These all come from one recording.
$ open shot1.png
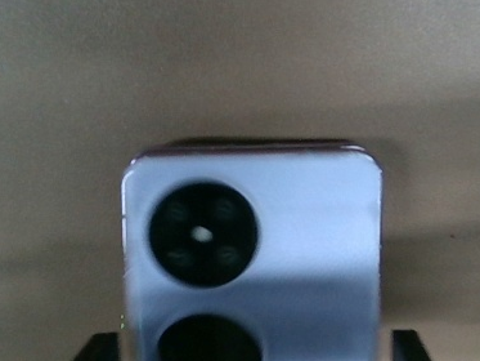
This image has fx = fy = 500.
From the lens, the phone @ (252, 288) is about 14.9cm away.
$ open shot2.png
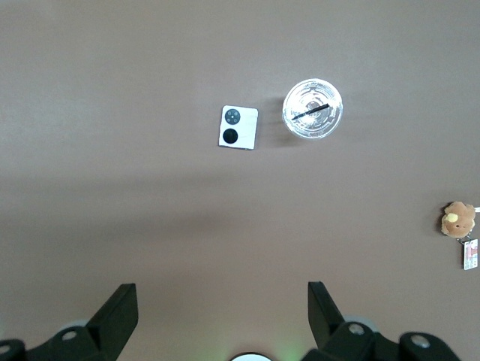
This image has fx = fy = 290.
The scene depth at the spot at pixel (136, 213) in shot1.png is 14.5cm.
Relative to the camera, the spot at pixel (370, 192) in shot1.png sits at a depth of 14.1cm.
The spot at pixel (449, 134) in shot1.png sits 14.9cm from the camera.
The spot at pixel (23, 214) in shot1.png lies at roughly 17.6cm from the camera.
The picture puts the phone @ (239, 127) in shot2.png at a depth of 60.8cm.
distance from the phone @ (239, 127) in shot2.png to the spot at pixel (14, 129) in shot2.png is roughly 48.7cm
